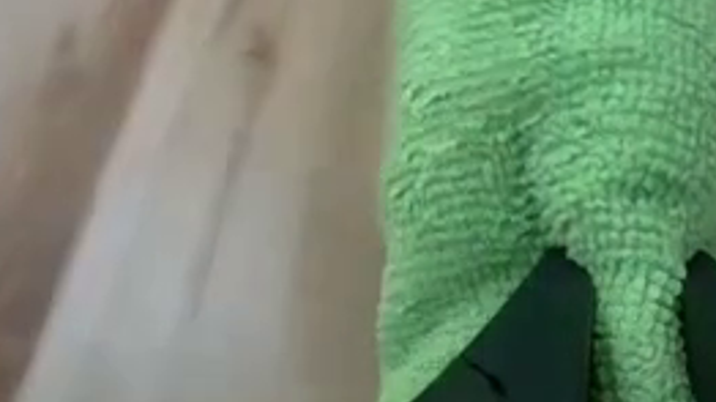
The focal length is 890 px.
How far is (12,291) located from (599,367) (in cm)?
8.1

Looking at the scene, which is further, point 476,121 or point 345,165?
point 345,165

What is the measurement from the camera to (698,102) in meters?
0.100

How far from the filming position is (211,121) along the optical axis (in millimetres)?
148

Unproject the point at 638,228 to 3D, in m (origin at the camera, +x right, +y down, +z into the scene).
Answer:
(0.030, 0.003, 0.091)

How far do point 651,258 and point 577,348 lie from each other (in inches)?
0.70

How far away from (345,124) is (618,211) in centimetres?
7.0

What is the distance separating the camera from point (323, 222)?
14.6cm

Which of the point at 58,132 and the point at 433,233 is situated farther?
the point at 58,132

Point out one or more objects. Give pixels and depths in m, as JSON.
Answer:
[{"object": "rolled green towel", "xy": [569, 53], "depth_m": 0.105}]

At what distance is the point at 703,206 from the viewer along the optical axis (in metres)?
0.094

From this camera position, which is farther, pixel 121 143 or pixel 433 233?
pixel 121 143

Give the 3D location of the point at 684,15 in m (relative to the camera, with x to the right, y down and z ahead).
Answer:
(0.041, -0.024, 0.106)

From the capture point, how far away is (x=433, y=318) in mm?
101

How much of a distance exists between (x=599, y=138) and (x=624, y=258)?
0.61 inches

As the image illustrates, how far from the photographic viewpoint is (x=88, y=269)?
0.437 feet

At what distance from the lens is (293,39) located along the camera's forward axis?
159 millimetres

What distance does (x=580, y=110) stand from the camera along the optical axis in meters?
0.101
